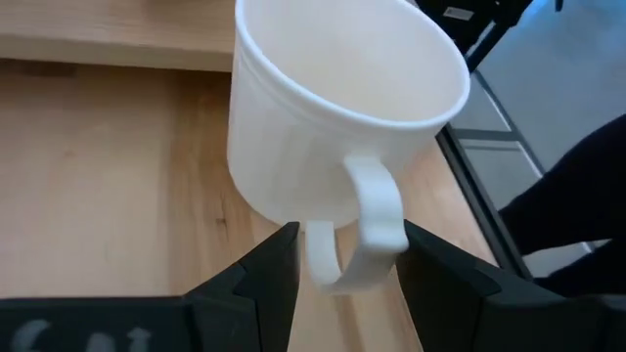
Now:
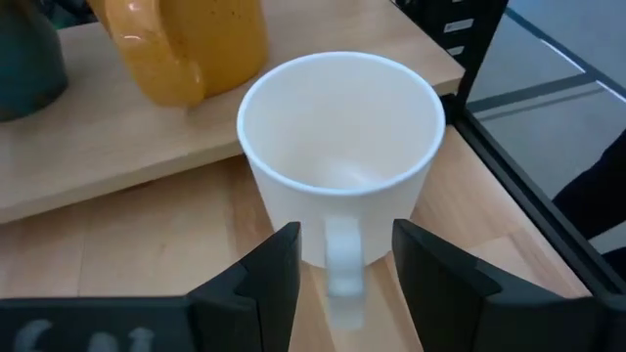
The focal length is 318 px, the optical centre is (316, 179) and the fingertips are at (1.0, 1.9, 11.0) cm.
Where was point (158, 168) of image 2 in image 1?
[91, 50]
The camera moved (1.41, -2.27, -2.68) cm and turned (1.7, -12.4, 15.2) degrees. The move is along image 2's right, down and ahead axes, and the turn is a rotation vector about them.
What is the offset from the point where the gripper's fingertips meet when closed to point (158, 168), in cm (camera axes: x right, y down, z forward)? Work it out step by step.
Same point in image 1: (91, 50)
Lens distortion: small
Without the rotation = (91, 50) rotated by (-1.7, 12.4, -15.2) degrees = (162, 122)
Shift in y = 122 − 168 = -46 px
Pixels from centre = 122 − 179 = -57 px
Depth = (focal length × move down − pixels from centre × move ahead) ÷ shift = (318 × (-2.27) − (-57) × (-2.68)) ÷ (-46) = (-721.86 − 152.76) ÷ (-46) = -874.62 ÷ (-46) = 19.0 cm
Right of the camera = (x − centre x) × depth ÷ focal length = (158 − 316) × 19.0 ÷ 318 = -9.4 cm
Down from the camera = (y − centre y) × depth ÷ focal length = (168 − 179) × 19.0 ÷ 318 = -0.7 cm
From the fingertips = (right, down, depth) − fingertips = (-9.4, -0.7, 19.0) − (1.0, 1.9, 11.0) = (-10.4, -2.6, 8.0) cm
If I closed now, would that point be between the fingertips? no
